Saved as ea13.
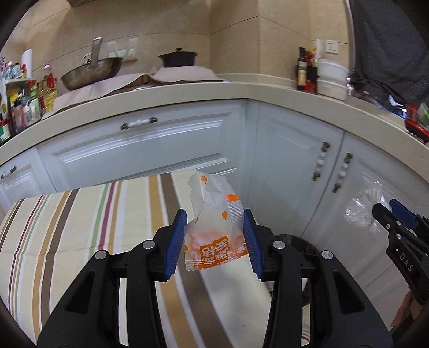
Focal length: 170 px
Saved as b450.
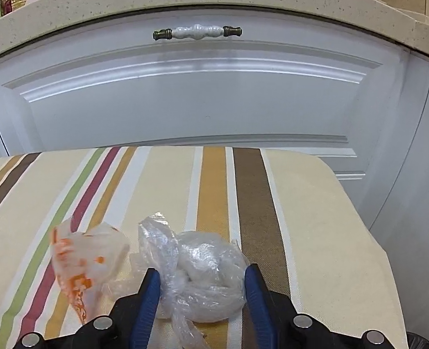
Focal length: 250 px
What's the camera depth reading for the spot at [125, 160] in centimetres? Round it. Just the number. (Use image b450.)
26
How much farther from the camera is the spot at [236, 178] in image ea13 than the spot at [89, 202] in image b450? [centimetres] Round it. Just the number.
61
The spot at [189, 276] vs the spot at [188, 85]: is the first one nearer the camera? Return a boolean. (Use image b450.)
True
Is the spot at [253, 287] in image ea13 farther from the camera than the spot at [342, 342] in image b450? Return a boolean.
True
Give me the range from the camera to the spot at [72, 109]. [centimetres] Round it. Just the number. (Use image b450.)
37
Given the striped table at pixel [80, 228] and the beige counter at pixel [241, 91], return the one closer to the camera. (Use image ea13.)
striped table
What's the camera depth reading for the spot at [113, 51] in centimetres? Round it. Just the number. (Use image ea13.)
61
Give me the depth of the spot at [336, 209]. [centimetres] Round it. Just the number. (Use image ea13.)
39
